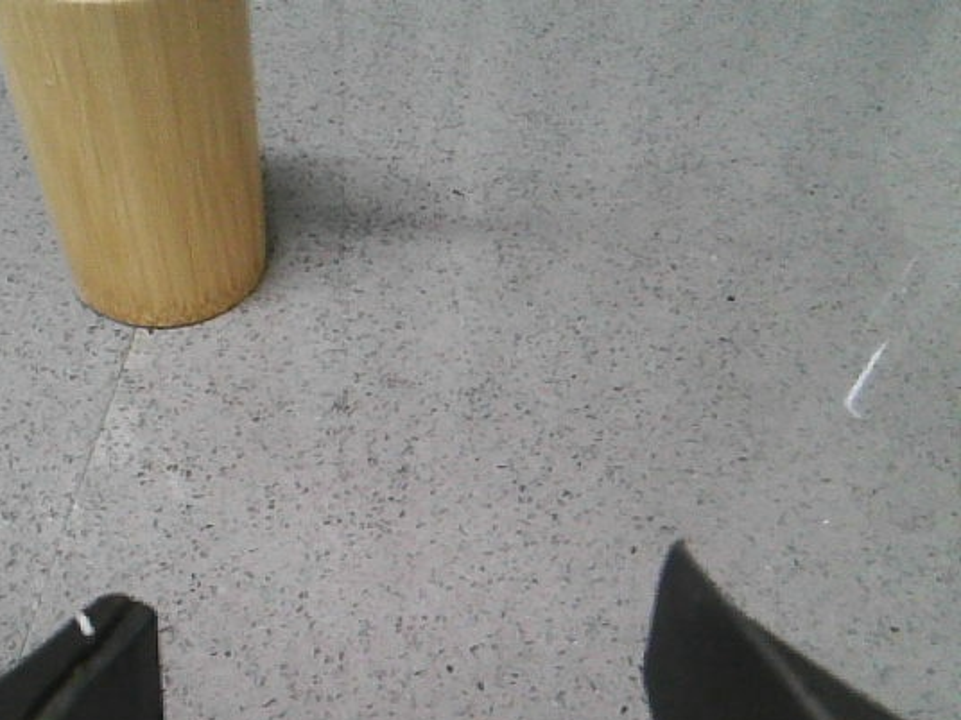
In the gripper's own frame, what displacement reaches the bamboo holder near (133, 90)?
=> Left 79 millimeters, up 67 millimeters, forward 184 millimeters
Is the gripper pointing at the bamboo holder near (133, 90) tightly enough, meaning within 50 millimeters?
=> No
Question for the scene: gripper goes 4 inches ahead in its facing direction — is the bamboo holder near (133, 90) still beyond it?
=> Yes
